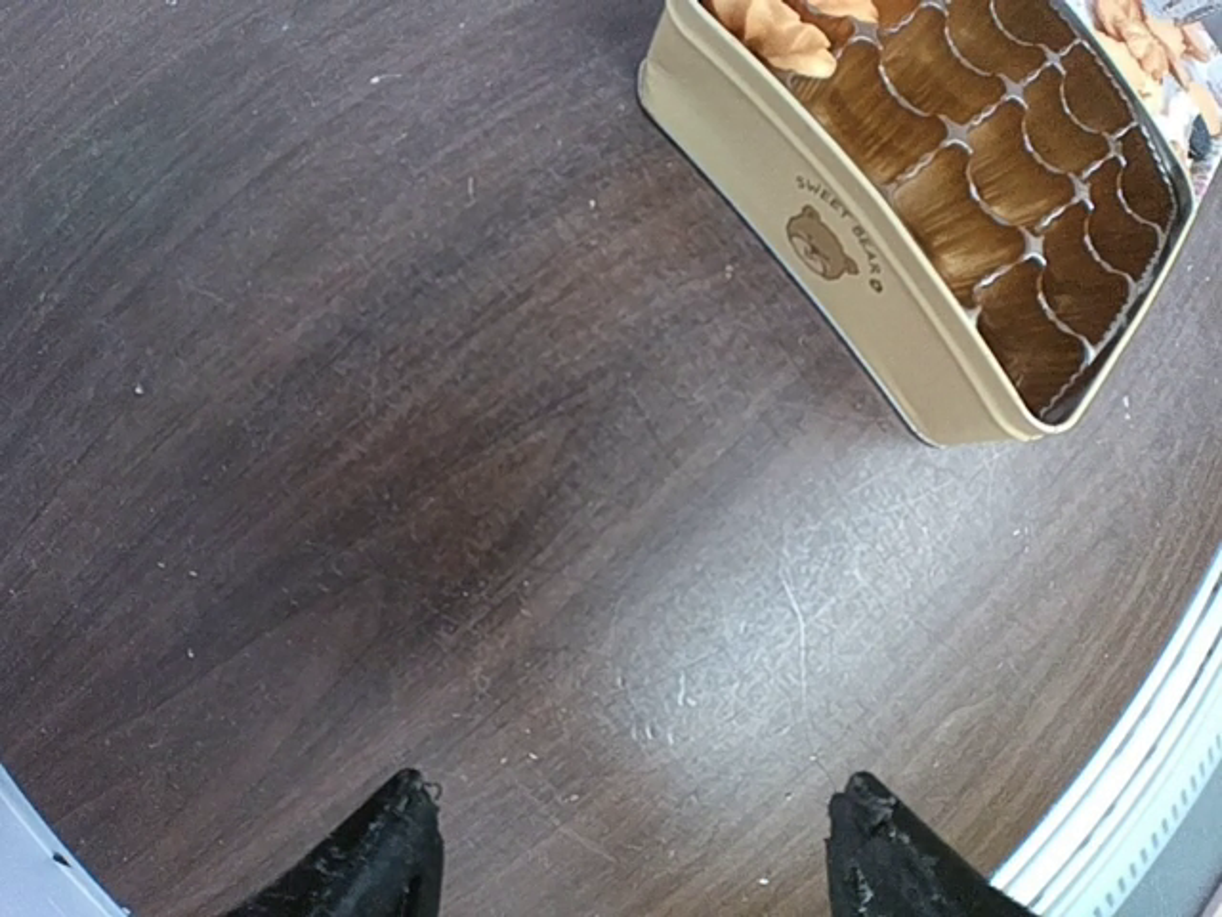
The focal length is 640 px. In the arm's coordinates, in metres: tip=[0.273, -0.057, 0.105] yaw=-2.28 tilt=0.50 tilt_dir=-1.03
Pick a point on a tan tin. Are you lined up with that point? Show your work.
Tan tin: at (1066, 247)
Going straight down, the gripper lands at: (578, 667)
Error right in the image ≈ 0.168 m
Error up in the image ≈ 0.143 m
Image right, in the arm's axes = (cos(yaw), sin(yaw)) = (cos(-2.28), sin(-2.28)) = (-0.651, -0.759)
Image up, in the arm's axes = (-sin(yaw), cos(yaw)) = (0.759, -0.651)
Move = error right × image right + error up × image up = 0.168 × (-0.651, -0.759) + 0.143 × (0.759, -0.651) = (-0.001, -0.221) m
New position = tip + move = (0.273, -0.057) + (-0.001, -0.221) = (0.272, -0.278) m
Distance to move = √((-0.001)² + (-0.221)²) = 0.221 m
Lined up (within 0.02 m)? 0.221 ≥ 0.02, so no
